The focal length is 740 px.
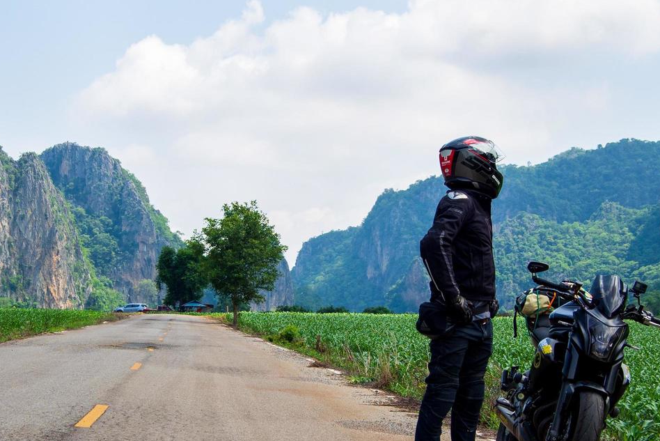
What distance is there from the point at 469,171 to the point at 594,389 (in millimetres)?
1600

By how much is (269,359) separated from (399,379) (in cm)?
639

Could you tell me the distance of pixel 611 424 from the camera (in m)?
7.07

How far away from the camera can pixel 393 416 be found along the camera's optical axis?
28.6 feet

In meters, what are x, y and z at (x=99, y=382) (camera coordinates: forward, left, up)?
(9.99, 3.15, -2.21)

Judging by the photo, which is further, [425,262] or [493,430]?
[493,430]

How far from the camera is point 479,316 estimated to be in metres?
4.86

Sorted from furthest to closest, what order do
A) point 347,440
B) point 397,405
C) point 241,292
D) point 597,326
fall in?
point 241,292 → point 397,405 → point 347,440 → point 597,326

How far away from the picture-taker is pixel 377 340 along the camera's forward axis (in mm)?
19019

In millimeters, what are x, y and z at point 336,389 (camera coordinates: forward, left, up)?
(11860, -102, -2716)

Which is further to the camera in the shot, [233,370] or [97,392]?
[233,370]

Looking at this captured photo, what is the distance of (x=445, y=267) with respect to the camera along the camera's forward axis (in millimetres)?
4684

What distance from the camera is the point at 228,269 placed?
47204mm

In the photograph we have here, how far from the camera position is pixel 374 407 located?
9.59 meters

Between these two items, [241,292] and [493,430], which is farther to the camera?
[241,292]

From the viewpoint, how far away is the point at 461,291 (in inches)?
194

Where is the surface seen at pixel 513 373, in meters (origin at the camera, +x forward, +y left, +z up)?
(5.88, -1.44, -1.20)

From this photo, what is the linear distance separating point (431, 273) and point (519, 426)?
1363 millimetres

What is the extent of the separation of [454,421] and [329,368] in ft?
39.4

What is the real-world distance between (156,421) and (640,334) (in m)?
31.8

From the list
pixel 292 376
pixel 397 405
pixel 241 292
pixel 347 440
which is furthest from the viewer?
pixel 241 292

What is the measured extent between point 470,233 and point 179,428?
3314 mm

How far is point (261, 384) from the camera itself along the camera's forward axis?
1152 centimetres
